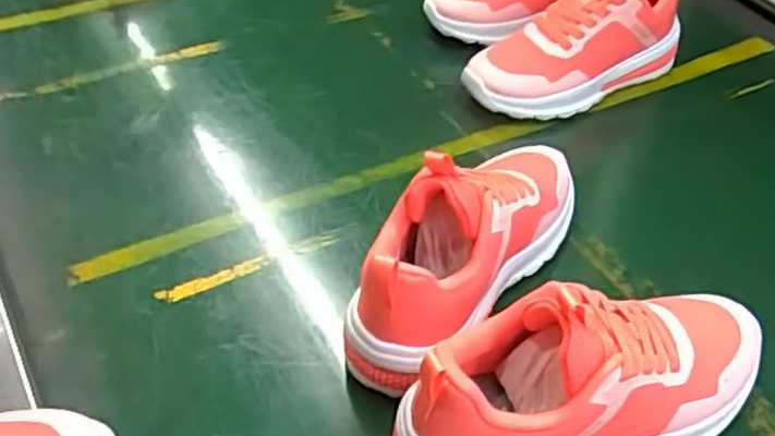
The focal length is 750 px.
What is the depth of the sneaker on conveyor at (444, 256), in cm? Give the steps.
Opposite edges: (535, 145), (388, 396)
Real size ≈ 19.0 cm
Size in the image = sqrt((535 - 388)^2 + (396 - 145)^2) = 291 px
Depth = focal length * real size / size in the image = 750 * 19.0 / 291 = 49.0 cm
